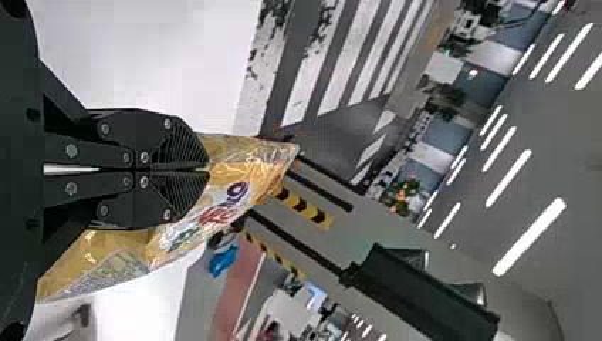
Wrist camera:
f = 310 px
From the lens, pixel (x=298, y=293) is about 23.6 ft away.
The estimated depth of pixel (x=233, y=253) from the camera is 10.1 ft.
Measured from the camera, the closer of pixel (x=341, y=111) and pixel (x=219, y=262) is pixel (x=219, y=262).
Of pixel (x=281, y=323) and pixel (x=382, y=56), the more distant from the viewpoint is pixel (x=281, y=323).
